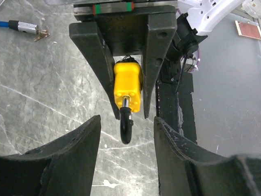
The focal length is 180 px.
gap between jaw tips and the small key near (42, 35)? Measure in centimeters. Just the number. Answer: 40.9
